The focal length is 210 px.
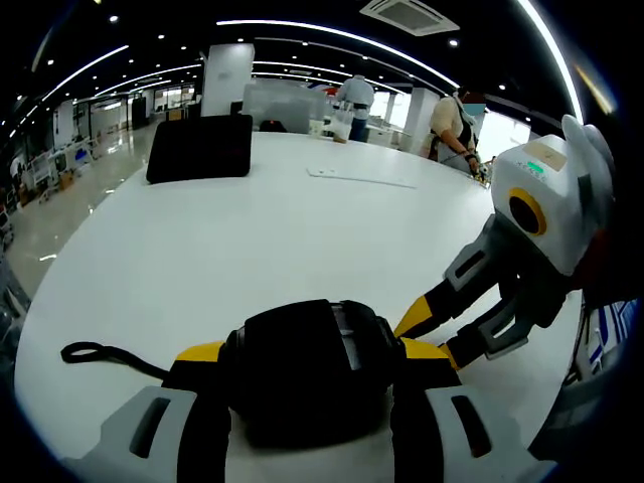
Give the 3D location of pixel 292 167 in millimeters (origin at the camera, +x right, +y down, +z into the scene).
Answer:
(-59, -184, 478)

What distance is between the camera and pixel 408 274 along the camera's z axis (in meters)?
0.24

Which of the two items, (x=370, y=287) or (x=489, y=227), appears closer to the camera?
(x=489, y=227)

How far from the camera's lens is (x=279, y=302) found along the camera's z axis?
0.18m

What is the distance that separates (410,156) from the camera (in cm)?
100.7

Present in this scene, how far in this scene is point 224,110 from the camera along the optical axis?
357.0 centimetres

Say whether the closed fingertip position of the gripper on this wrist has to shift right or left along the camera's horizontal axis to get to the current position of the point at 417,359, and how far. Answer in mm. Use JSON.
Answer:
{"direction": "right", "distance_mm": 42}

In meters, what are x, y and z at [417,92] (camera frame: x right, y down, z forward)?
(2.771, -4.258, 4.291)

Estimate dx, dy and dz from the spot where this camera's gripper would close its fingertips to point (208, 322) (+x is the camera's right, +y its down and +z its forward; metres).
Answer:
(-0.092, 0.004, 0.034)

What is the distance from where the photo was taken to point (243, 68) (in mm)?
3128

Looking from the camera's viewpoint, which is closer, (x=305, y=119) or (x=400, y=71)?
(x=305, y=119)

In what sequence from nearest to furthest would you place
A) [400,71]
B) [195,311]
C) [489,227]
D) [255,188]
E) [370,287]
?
[489,227] < [195,311] < [370,287] < [255,188] < [400,71]

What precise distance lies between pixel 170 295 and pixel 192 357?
111 mm

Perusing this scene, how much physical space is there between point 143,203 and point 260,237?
24.0cm

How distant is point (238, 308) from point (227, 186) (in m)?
0.26

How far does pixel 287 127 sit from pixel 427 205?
88.6cm

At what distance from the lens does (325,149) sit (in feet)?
2.28

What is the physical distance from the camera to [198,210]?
0.28 m

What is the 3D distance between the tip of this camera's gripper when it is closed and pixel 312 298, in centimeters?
7.6

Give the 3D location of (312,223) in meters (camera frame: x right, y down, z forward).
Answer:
(-0.007, -0.030, 0.291)

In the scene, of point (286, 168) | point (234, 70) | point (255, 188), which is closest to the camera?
point (255, 188)

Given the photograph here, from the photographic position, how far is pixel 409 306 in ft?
0.67

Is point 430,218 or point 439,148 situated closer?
point 430,218

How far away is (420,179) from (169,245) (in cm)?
70.1

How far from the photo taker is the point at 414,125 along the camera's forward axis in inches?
184.93

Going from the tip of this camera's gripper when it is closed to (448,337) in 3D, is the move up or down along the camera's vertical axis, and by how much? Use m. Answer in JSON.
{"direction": "down", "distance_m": 0.035}

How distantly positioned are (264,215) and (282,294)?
0.455ft
